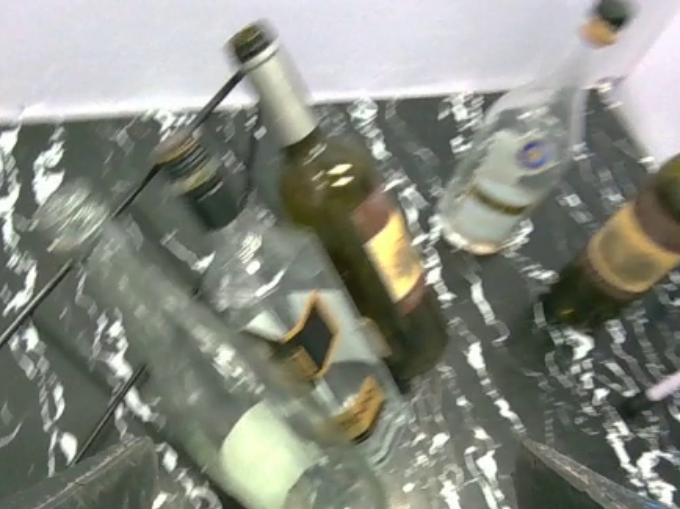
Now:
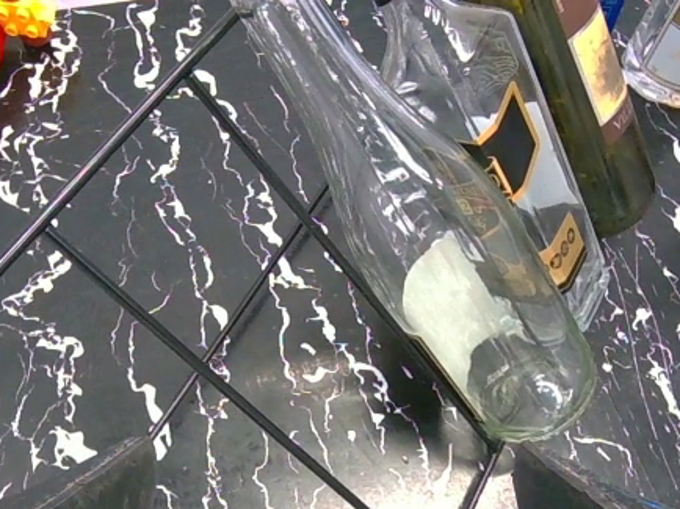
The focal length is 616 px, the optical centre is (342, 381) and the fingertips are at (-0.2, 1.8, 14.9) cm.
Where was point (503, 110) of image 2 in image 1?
[306, 314]
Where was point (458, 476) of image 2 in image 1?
out of view
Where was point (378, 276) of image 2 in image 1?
[200, 438]
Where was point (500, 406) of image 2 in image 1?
out of view
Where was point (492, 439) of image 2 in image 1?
out of view
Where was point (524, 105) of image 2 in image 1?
[324, 307]
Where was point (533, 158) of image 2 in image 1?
[331, 345]
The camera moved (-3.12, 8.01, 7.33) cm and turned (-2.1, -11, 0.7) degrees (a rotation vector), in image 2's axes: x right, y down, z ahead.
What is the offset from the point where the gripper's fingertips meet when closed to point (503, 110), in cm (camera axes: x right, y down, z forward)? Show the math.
In image 1: (306, 314)
Lens distortion: small
Corrected for the turn = (306, 314) rotated by (2.1, 11, -0.7) degrees = (424, 290)
Parallax in y = 290 - 110 = 180 px
Pixels from centre = 290 - 381 = -91 px
Depth = (focal length * move down - pixels from centre * move ahead) / parallax = (616 * 8.01 - (-91) * 7.33) / 180 = (4934.16 - (-667.03)) / 180 = 5601.19 / 180 = 31.1 cm
Right of the camera = (x - centre x) * depth / focal length = (503 - 342) * 31.1 / 616 = 8.1 cm
Down from the camera = (y - centre y) * depth / focal length = (110 - 381) * 31.1 / 616 = -13.7 cm
From the fingertips = (right, down, depth) - fingertips = (8.1, -13.7, 31.1) - (-0.2, 1.8, 14.9) = (8.3, -15.5, 16.2) cm
Between the fingers? no
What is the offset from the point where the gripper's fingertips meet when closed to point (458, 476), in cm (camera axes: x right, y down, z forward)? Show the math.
In image 1: out of view, so can't triangulate
Depth ≈ 39.3 cm
Right of the camera = (x - centre x) * depth / focal length = (458 - 342) * 39.3 / 616 = 7.4 cm
Down from the camera = (y - centre y) * depth / focal length = (476 - 381) * 39.3 / 616 = 6.1 cm
From the fingertips = (right, down, depth) - fingertips = (7.4, 6.1, 39.3) - (-0.2, 1.8, 14.9) = (7.6, 4.3, 24.4) cm
Between the fingers? no
